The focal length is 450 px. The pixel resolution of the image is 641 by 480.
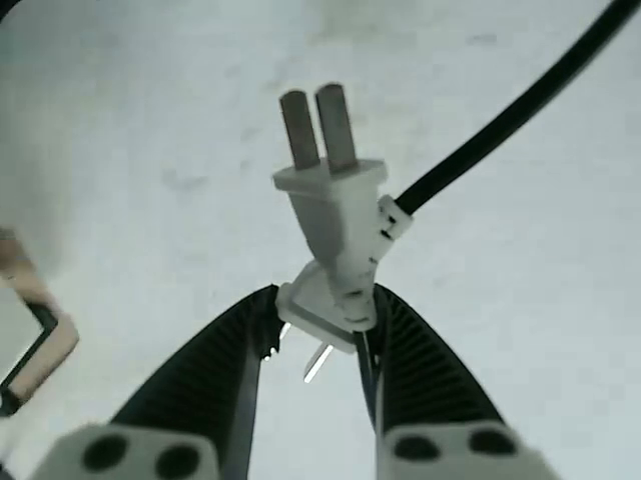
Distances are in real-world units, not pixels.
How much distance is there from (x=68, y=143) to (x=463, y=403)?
21.0cm

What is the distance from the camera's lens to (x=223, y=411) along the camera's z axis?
86 mm

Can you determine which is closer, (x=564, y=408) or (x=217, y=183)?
(x=217, y=183)

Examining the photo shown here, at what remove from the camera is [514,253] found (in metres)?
0.27

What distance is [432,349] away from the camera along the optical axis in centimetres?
10.6

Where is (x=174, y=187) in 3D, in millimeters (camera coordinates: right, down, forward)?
(-74, -25, 240)

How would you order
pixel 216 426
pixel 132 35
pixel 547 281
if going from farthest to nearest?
pixel 547 281
pixel 132 35
pixel 216 426

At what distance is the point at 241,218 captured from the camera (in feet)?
0.82

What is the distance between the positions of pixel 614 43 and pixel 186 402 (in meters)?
0.26

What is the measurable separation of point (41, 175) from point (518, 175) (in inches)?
9.70

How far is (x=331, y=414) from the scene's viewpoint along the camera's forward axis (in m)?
0.31

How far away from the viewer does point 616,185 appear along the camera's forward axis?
264mm

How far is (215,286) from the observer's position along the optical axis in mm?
260

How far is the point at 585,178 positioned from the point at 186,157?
22.1cm

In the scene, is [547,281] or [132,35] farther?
[547,281]

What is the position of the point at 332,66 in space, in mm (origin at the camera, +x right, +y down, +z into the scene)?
(8, -83, 222)

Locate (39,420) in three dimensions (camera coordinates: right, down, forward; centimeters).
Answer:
(-17.2, 11.5, 28.4)

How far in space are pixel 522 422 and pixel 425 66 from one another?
270 mm

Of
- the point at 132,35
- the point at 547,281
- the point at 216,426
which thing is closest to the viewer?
the point at 216,426

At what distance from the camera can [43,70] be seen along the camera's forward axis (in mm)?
202

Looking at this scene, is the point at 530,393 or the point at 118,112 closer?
the point at 118,112

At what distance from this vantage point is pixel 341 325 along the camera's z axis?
0.409 ft

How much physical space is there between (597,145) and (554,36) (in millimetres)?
68
